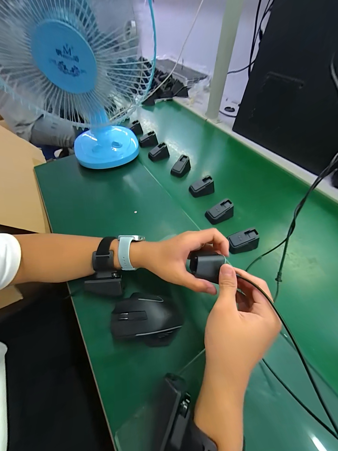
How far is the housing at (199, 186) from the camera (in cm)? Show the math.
Endpoints: (190, 192), (213, 181)
True span: about 7.5 cm
Span in pixels = sqrt((213 - 190)^2 + (192 - 181)^2) = 25 px
Focal length: about 170 px
Depth = focal length * true span / span in pixels = 170 * 7.5 / 25 = 51.0 cm
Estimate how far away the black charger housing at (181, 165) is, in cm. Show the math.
Endpoints: (188, 156), (173, 175)
True span: about 7.7 cm
Span in pixels = sqrt((188 - 173)^2 + (175 - 156)^2) = 24 px
Depth = focal length * true span / span in pixels = 170 * 7.7 / 24 = 54.5 cm
